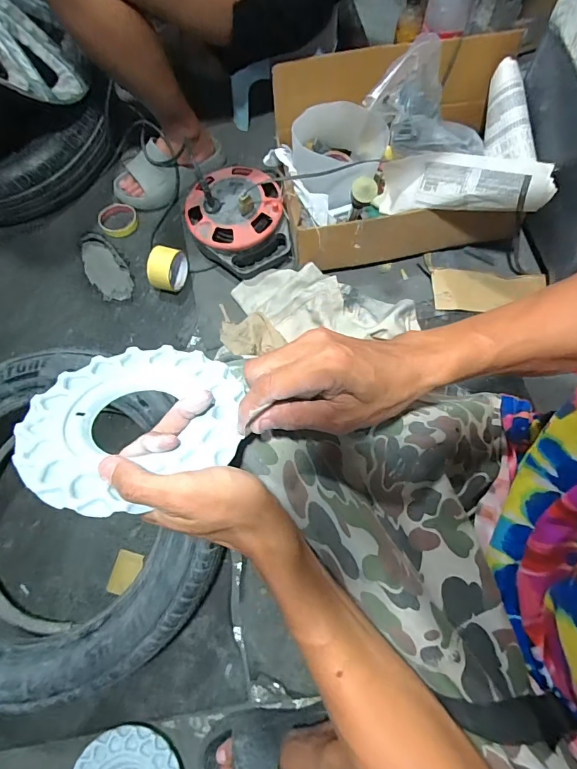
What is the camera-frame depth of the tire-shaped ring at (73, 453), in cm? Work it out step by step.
Edges: (14, 436), (242, 436)
Physical span parallel to the image plane ≈ 17.8 cm
Apparent span = 242 - 14 = 228 px
Focal length ≈ 410 px
Depth = focal length × physical span / apparent span = 410 × 17.8 / 228 = 32.0 cm
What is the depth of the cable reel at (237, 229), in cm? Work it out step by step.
Edges: (237, 165), (237, 279)
Physical span parallel to the image plane ≈ 24.0 cm
Apparent span = 279 - 165 = 114 px
Depth = focal length × physical span / apparent span = 410 × 24.0 / 114 = 86.3 cm
